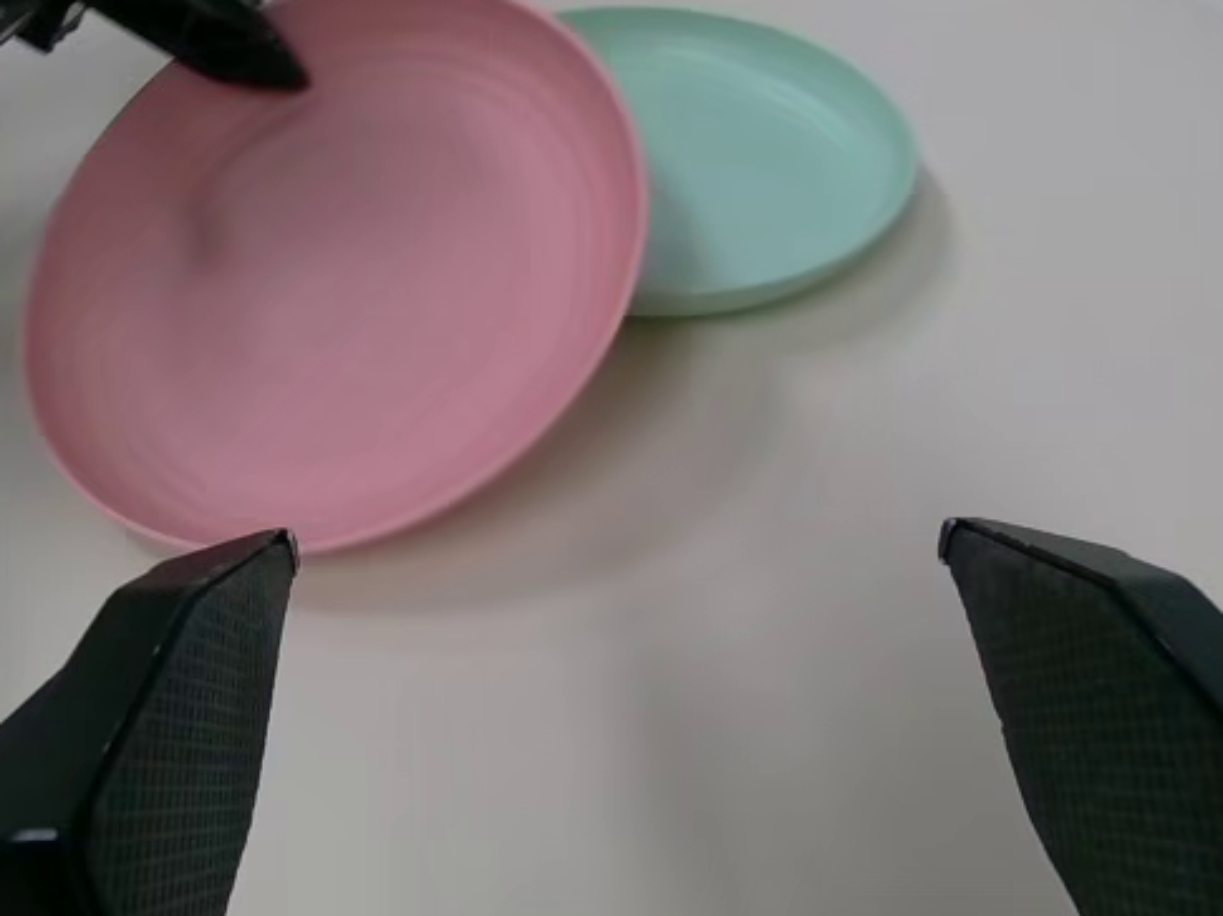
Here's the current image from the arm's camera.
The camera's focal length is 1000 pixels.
Would you need to subtract from the pink plate seen at <318, 306>'s x-coordinate to reach the centre's x?
A. yes B. no
Answer:
B. no
Rotating the image by a half turn, which half holds the pink plate seen at <318, 306>, left or right?
A. right B. left
Answer:
A. right
